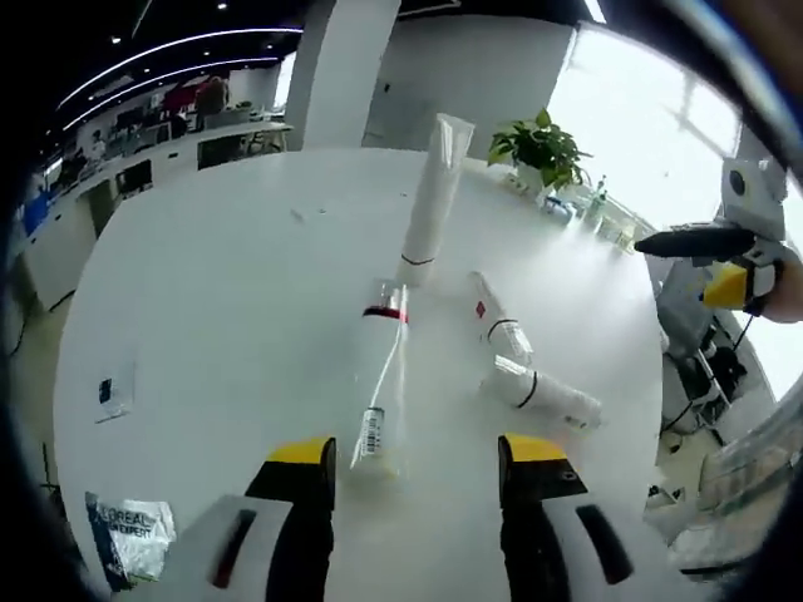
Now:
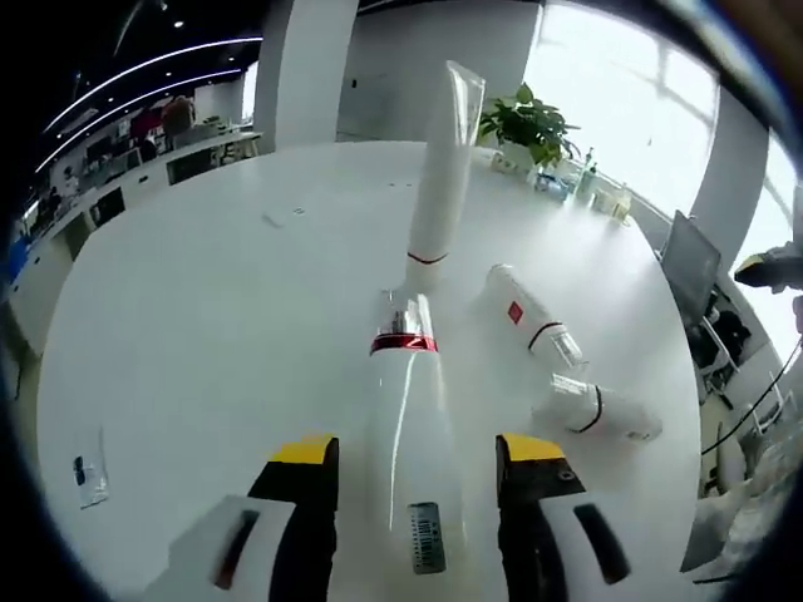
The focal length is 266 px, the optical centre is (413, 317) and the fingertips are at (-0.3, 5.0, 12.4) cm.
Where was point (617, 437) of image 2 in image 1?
[554, 419]
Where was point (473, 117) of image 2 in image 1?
[459, 156]
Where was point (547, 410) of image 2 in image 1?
[490, 386]
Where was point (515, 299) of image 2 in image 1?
[481, 299]
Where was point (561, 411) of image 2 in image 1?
[501, 387]
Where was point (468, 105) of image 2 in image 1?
[453, 147]
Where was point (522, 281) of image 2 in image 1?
[492, 285]
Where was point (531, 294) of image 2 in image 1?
[495, 295]
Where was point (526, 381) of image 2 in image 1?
[479, 364]
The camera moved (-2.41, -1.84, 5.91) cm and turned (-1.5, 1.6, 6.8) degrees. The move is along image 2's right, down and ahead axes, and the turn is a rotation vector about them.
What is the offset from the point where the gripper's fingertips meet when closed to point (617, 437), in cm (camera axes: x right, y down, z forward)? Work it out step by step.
In image 1: (554, 419)
Lens distortion: too large to triangulate
Estimated depth: about 13.6 cm
Right of the camera: about 15.0 cm
Down from the camera: about 8.8 cm
Offset = (right, down, depth) - fingertips = (15.0, 8.8, 13.6) - (-0.3, 5.0, 12.4) = (15.3, 3.8, 1.2) cm
Between the fingers? no
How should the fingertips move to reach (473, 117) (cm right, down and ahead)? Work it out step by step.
In image 1: (459, 156)
Lens distortion: too large to triangulate
Estimated depth: about 14.2 cm
Right of the camera: about 4.2 cm
Down from the camera: about -13.9 cm
Offset = (right, down, depth) - fingertips = (4.2, -13.9, 14.2) - (-0.3, 5.0, 12.4) = (4.5, -18.9, 1.8) cm
Between the fingers? no
